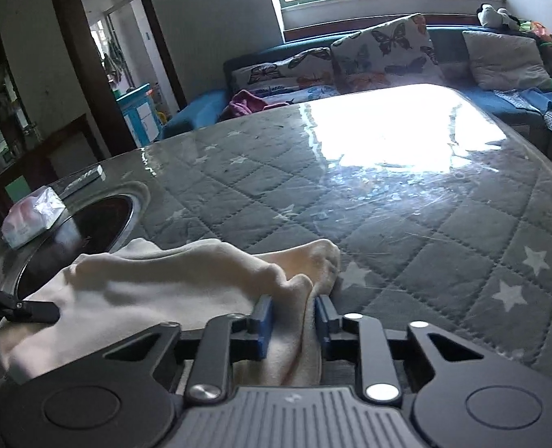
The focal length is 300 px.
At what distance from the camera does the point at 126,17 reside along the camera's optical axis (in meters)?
3.06

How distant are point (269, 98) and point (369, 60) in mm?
617

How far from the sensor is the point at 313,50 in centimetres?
155.2

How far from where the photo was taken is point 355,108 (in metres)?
0.44

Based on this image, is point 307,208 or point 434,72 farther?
point 434,72

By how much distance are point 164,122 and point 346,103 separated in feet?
12.65

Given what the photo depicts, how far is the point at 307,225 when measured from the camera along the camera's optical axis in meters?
0.24

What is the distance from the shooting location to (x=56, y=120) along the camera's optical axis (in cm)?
204.9

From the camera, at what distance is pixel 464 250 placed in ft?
0.57

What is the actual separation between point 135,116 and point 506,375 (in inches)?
134.82

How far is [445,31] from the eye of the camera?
1.37 m

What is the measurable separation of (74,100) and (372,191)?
104.97 inches

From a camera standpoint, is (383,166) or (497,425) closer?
(497,425)

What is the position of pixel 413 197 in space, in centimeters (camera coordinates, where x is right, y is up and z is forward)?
(11.4, 2.3, 23.3)

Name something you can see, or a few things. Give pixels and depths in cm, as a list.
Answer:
- quilted table (455, 214): 20.2 cm

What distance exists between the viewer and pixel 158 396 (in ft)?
0.17

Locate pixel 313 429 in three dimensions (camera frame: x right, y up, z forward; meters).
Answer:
(0.007, -0.038, 0.047)

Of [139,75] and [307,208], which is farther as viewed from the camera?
[139,75]
